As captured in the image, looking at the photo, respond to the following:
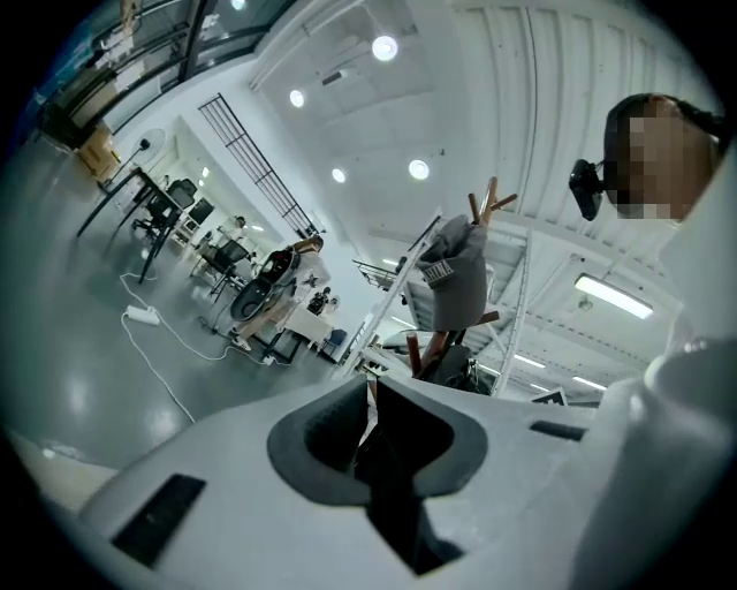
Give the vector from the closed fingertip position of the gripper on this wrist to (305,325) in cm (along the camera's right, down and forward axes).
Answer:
(-77.5, 35.6, 182.2)

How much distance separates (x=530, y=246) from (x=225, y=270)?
3.756 meters

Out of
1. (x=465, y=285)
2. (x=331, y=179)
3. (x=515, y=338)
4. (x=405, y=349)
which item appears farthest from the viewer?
(x=331, y=179)

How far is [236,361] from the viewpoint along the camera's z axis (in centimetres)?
124.9

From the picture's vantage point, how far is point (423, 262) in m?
0.323

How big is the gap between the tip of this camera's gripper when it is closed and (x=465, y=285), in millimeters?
244

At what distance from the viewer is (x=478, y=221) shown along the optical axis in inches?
15.19

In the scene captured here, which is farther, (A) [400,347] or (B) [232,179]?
(B) [232,179]

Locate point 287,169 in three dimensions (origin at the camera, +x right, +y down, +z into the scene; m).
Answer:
(-2.658, -3.807, 4.527)

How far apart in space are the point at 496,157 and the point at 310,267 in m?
2.057

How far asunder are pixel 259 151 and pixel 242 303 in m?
5.109

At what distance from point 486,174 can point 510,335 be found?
5.294 ft

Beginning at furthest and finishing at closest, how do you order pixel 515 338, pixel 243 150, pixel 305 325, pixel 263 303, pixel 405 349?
pixel 243 150 → pixel 305 325 → pixel 263 303 → pixel 405 349 → pixel 515 338

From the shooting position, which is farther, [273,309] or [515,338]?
[273,309]

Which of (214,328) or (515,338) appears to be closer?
(515,338)

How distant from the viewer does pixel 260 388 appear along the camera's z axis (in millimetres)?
1166

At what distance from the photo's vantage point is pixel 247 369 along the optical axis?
4.144ft

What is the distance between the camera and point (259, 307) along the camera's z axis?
1.290 metres

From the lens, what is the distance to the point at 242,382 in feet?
3.485

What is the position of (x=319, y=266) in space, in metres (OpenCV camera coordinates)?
(-0.533, -0.243, 1.730)

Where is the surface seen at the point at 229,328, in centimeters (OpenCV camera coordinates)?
(-162.5, 44.3, 164.7)

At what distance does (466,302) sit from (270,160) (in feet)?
20.332

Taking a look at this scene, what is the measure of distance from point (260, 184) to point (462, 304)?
19.752 feet

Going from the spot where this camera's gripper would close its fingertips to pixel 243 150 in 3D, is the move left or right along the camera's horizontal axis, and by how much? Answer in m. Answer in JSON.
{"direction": "left", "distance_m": 3.479}

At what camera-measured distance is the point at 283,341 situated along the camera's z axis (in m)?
2.311

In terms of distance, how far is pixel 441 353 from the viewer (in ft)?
0.940

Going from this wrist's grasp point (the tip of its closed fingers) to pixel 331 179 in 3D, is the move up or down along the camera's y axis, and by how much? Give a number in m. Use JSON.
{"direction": "up", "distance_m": 3.878}
